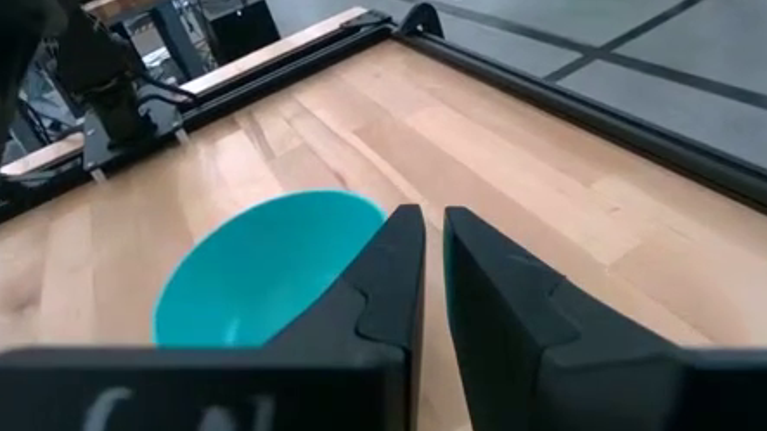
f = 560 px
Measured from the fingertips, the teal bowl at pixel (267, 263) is 0.303 meters away.
